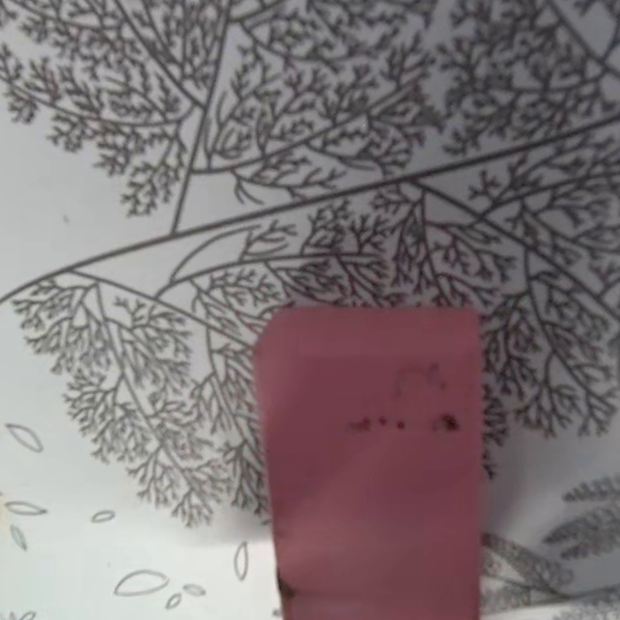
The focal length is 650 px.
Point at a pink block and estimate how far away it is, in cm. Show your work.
Pixel: (365, 380)
Edges: (273, 525), (480, 525)
Size in pixels = 480 - 273 = 207 px
Physical size ≈ 2.7 cm
Depth = focal length × physical size / size in pixels = 650 × 2.7 / 207 = 8.5 cm
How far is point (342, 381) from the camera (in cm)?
7.8
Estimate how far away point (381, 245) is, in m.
0.091
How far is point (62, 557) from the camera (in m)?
0.121
